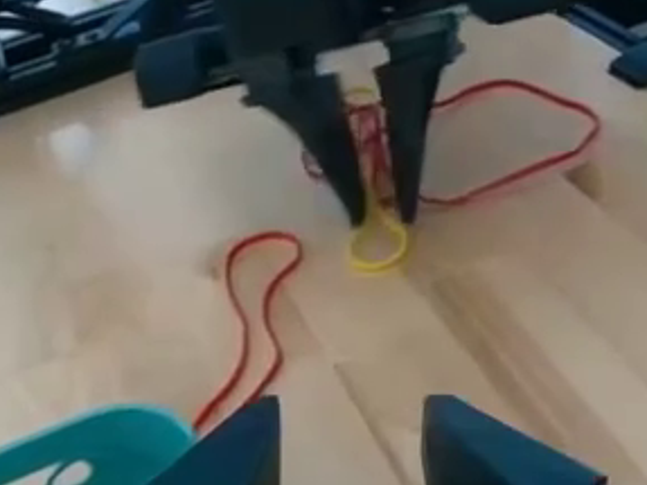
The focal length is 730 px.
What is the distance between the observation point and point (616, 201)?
0.334 m

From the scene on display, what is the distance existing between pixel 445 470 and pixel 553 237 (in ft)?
0.794

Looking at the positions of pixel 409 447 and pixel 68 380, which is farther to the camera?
pixel 68 380

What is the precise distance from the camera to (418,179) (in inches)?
13.10

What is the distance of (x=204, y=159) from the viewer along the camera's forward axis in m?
0.409

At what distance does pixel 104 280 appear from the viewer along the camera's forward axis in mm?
342

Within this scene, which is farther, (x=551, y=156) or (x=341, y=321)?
(x=551, y=156)

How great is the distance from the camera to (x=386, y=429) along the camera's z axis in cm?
25.8

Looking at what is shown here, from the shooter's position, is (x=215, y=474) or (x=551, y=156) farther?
(x=551, y=156)

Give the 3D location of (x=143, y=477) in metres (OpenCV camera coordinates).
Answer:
(-0.055, 0.072, 0.216)

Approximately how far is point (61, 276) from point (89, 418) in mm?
160

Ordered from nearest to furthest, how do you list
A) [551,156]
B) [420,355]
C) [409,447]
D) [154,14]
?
[409,447], [420,355], [551,156], [154,14]

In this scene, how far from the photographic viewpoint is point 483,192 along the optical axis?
352mm

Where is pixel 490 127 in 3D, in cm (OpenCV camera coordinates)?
(8.6, -5.9, 39.2)

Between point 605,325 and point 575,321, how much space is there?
0.035ft

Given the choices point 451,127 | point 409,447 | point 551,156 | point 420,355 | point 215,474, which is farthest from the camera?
point 451,127

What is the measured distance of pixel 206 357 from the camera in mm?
296

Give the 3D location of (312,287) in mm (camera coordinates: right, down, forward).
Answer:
(-5, 20, 319)

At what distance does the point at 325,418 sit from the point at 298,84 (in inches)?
5.56

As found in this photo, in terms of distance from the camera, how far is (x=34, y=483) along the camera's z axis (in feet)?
0.686

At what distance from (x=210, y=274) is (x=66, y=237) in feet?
0.296

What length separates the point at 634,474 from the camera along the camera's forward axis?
0.761ft

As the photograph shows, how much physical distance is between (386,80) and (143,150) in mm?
172
